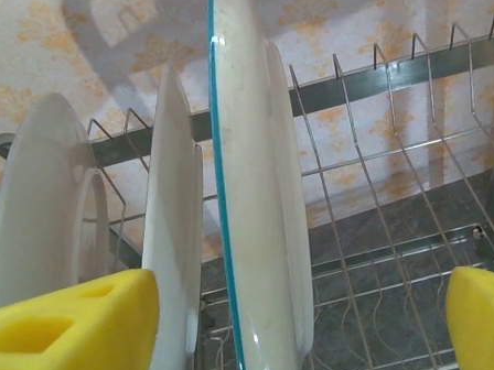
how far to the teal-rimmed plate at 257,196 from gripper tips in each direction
Left 0.011 metres, then up 0.013 metres, then forward 0.015 metres.
